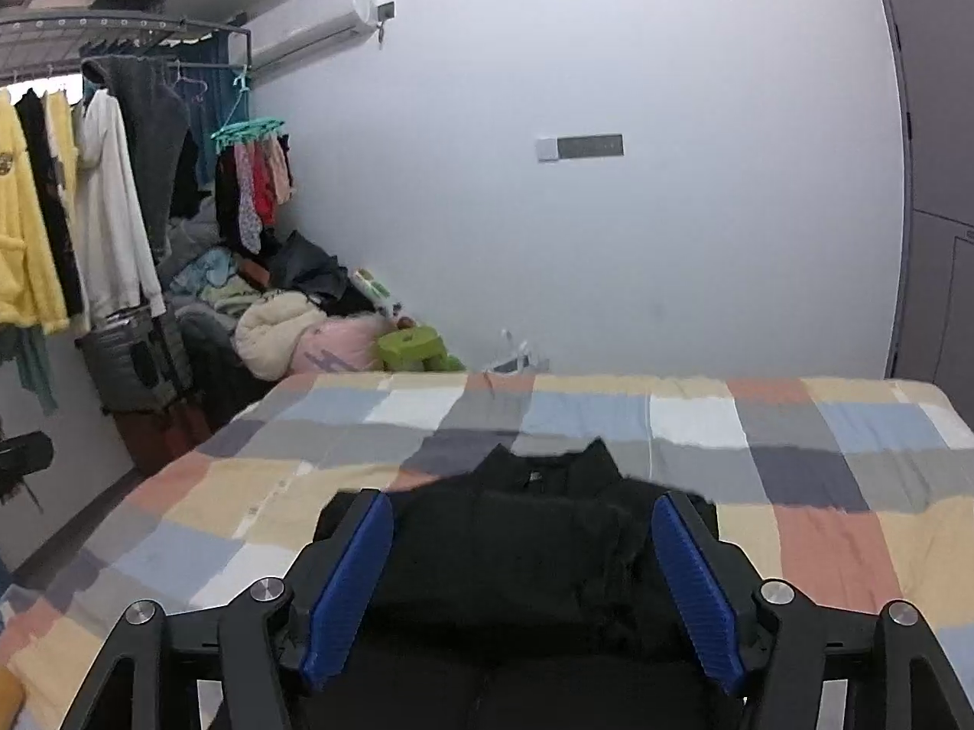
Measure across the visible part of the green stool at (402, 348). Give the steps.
Physical size: about 28.6 cm
Endpoints: (375, 348), (447, 348)
Size in pixels = 447 - 375 = 72 px
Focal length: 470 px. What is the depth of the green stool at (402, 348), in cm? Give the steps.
Depth = focal length * physical size / size in pixels = 470 * 28.6 / 72 = 186.7 cm
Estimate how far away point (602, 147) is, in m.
1.582
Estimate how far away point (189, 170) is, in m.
1.531
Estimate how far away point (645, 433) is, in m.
0.808
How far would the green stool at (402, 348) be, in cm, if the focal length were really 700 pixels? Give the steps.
Depth = focal length * physical size / size in pixels = 700 * 28.6 / 72 = 278.1 cm
